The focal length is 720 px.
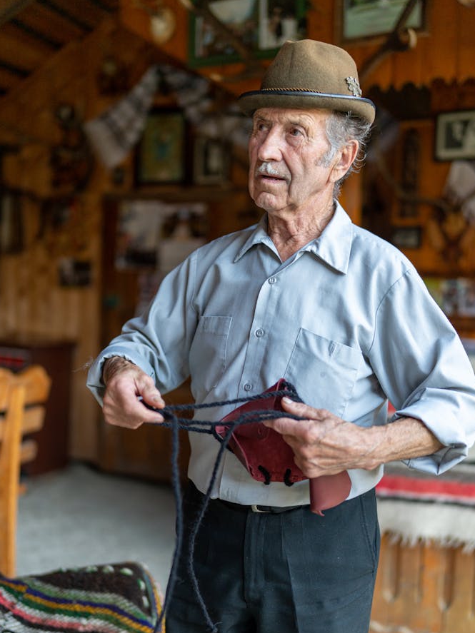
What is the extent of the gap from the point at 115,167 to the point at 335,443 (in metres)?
4.14

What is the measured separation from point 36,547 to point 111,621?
179cm

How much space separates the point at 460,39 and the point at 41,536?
2989 mm

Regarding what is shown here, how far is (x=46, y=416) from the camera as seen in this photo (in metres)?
4.81

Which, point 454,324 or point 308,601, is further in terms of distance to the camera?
point 454,324

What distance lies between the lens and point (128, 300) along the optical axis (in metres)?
4.89

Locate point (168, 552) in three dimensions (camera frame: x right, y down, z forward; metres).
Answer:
(-0.34, 1.15, 3.50)

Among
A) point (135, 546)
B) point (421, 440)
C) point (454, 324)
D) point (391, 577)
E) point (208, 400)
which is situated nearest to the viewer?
point (421, 440)

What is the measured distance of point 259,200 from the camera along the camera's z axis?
1.29m

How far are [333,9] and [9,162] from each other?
3.35 meters

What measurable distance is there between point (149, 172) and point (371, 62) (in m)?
2.47

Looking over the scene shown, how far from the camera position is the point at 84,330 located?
199 inches

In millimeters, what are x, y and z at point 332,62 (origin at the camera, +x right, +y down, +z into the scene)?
(166, -444, 1272)

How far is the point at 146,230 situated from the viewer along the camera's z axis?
4772 mm

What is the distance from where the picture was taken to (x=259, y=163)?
1271 mm

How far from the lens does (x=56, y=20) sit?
254 centimetres

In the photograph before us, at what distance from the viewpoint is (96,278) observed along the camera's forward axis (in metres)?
5.01

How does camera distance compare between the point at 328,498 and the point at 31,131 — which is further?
the point at 31,131

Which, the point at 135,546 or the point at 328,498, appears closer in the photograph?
the point at 328,498

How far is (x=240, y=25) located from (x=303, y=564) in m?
2.14

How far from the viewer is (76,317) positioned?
16.7 feet

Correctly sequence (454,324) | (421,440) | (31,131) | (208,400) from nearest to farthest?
1. (421,440)
2. (208,400)
3. (454,324)
4. (31,131)

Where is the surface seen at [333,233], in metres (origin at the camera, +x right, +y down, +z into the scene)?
(0.17, -0.15, 1.31)
